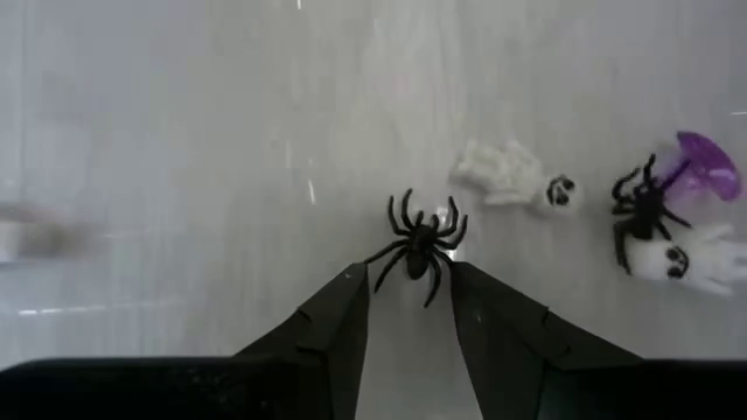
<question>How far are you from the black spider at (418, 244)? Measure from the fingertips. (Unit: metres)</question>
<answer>0.010</answer>
